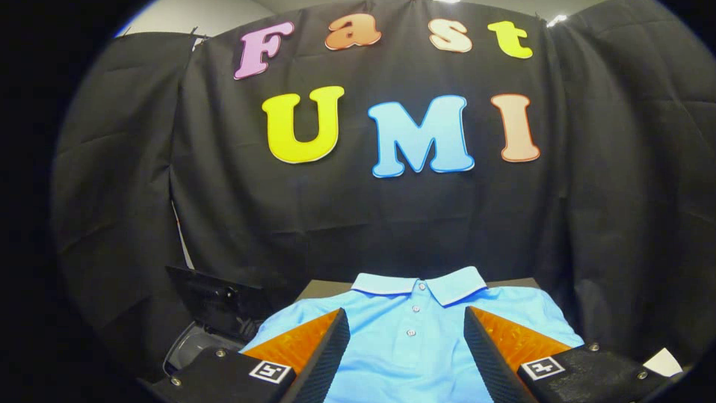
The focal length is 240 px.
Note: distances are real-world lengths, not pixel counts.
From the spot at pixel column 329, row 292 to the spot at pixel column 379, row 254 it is 0.546 m.
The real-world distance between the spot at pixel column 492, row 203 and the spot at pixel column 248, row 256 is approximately 0.982 m.
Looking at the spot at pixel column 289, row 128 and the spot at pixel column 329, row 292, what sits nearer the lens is the spot at pixel column 329, row 292.
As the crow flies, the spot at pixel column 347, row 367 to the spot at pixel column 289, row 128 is 0.873 m.
